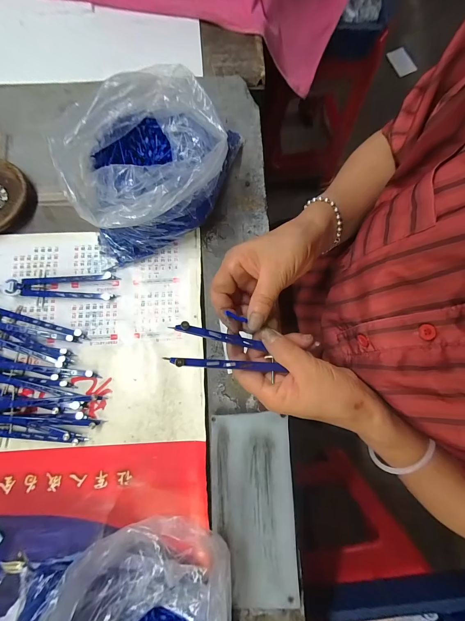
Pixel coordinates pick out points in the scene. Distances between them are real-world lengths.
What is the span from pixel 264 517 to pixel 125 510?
0.162 m

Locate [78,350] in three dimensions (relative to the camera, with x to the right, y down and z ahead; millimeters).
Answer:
(-196, 51, 342)

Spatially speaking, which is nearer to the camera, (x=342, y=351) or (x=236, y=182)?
(x=342, y=351)

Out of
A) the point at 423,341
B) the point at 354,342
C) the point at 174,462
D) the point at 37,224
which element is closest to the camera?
the point at 423,341

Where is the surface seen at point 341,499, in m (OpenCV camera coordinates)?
(0.297, 0.514, 0.732)

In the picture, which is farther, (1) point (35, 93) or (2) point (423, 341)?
(1) point (35, 93)

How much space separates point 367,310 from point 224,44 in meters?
0.497

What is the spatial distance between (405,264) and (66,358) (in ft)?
1.243

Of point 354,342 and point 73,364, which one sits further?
point 73,364

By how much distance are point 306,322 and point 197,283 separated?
17.1 cm

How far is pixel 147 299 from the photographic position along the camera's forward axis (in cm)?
35.5

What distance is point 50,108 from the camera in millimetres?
406

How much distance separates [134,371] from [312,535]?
687 mm

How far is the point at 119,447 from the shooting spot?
32.4 cm

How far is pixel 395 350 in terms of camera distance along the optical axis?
0.224 meters

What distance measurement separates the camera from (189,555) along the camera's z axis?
10.41 inches

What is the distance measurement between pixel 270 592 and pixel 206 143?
51.3cm

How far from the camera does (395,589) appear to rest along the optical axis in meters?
0.417

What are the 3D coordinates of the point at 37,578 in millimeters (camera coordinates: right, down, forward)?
(-211, 289, 289)

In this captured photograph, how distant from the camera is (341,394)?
0.225 meters

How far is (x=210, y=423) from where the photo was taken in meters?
0.324

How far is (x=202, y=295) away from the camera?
1.169ft

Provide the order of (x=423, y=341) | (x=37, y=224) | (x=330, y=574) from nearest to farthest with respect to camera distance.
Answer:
(x=423, y=341) → (x=37, y=224) → (x=330, y=574)
